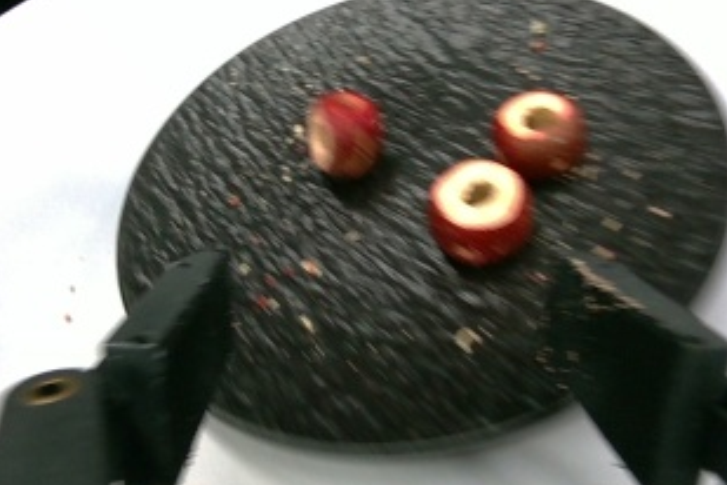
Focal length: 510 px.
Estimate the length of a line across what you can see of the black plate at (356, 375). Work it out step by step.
Physical span ≈ 18.6 cm
Opposite edges: (228, 369), (645, 27)
Apparent span = sqrt((645 - 228)^2 + (369 - 27)^2) = 539 px
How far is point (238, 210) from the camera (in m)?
0.198
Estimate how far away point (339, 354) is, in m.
0.150
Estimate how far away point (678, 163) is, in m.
0.150
